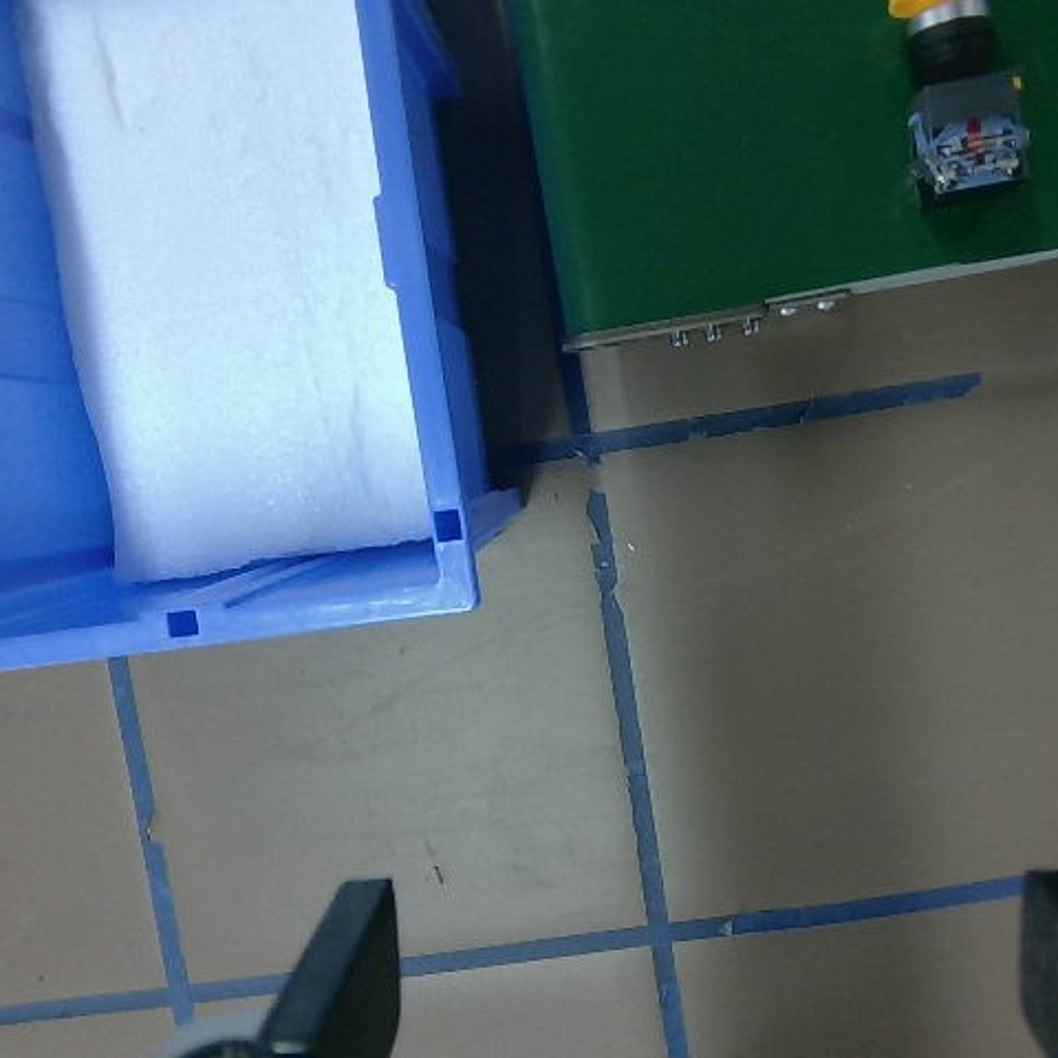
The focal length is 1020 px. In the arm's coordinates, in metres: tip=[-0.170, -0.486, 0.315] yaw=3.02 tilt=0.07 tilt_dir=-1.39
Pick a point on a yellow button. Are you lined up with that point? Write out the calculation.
Yellow button: at (962, 115)
Going straight down, the gripper lands at: (668, 622)
Error right in the image ≈ 0.108 m
Error up in the image ≈ 0.197 m
Image right, in the arm's axes = (cos(yaw), sin(yaw)) = (cos(3.02), sin(3.02)) = (-0.993, 0.121)
Image up, in the arm's axes = (-sin(yaw), cos(yaw)) = (-0.121, -0.993)
Move = error right × image right + error up × image up = 0.108 × (-0.993, 0.121) + 0.197 × (-0.121, -0.993) = (-0.131, -0.183) m
Target = tip + move = (-0.170, -0.486) + (-0.131, -0.183) = (-0.301, -0.669) m
Length of the move = √((-0.131)² + (-0.183)²) = 0.225 m
Lined up (within 0.02 m)? 0.225 ≥ 0.02, so no
